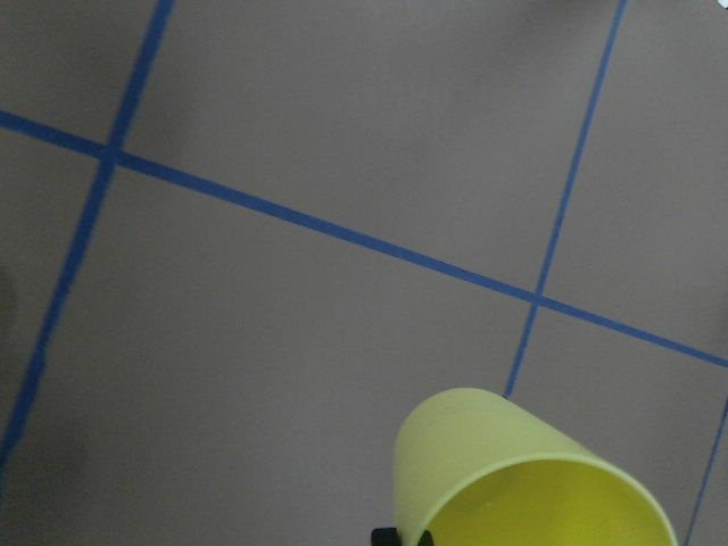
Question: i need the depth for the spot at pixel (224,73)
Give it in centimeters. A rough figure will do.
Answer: 37

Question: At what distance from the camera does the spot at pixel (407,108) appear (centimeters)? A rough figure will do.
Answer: 44

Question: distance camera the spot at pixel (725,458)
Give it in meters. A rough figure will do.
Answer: 0.72

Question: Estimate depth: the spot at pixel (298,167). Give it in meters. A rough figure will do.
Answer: 0.40

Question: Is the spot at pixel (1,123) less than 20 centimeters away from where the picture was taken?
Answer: no

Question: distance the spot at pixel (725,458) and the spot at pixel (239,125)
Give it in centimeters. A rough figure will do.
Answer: 77

